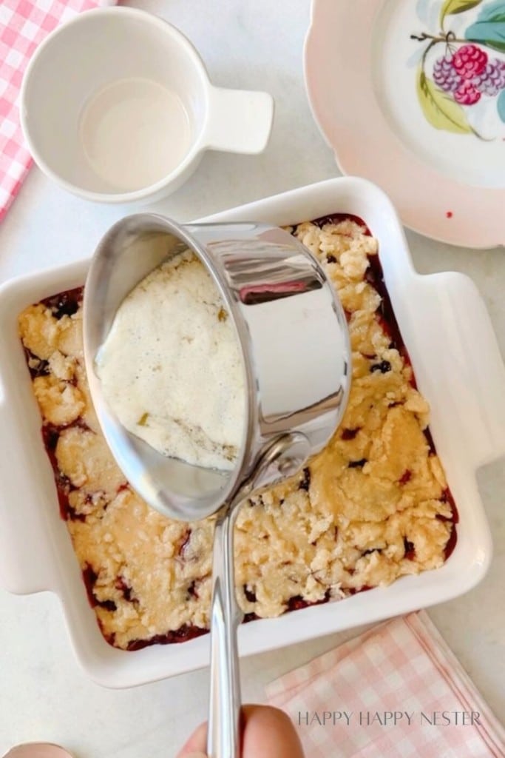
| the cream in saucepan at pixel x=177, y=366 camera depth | 0.58 metres |
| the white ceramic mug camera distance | 0.69 metres |
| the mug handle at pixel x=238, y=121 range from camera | 0.64 metres |
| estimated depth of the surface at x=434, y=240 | 0.67 metres |
